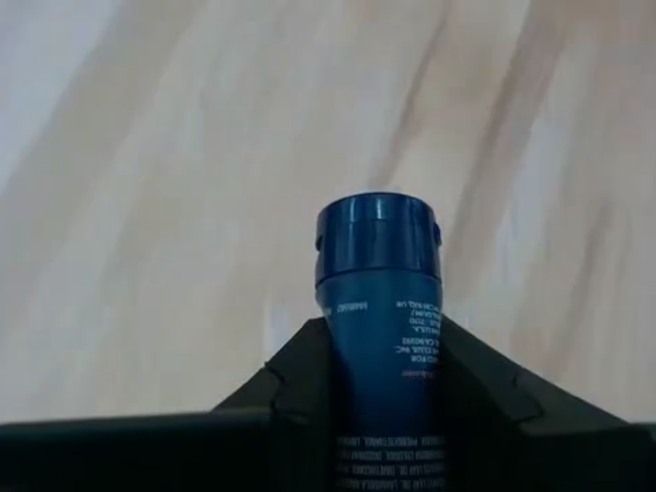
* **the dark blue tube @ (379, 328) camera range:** 0.08 m
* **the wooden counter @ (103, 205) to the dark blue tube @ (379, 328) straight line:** 0.21 m
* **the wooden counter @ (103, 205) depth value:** 0.24 m
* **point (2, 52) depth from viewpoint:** 0.27 m
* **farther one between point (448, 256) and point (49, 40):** Point (49, 40)
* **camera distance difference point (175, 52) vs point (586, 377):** 0.06 m
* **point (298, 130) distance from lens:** 0.25 m
